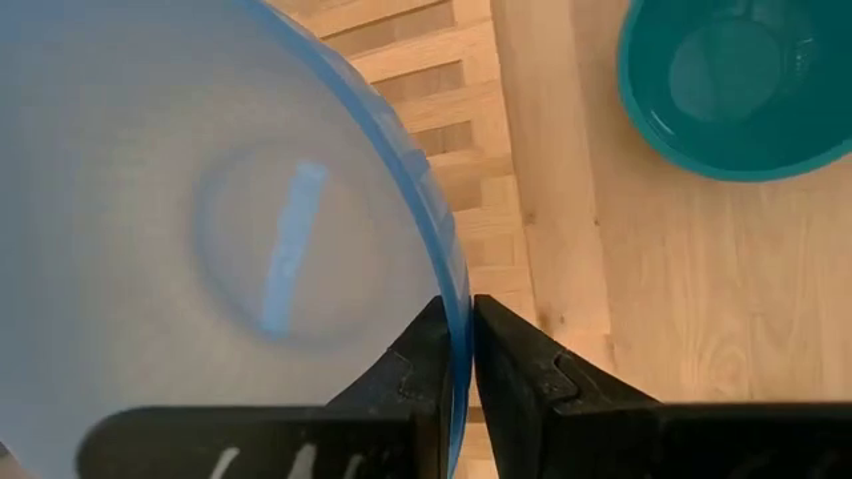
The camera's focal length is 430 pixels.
Query: Do I correct left or right to get aligned with the teal-blue bowl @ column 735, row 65?
Result: right
Query: Along the approach vector, what's the offset from the TCP to the teal-blue bowl in millimeters?
Result: 229
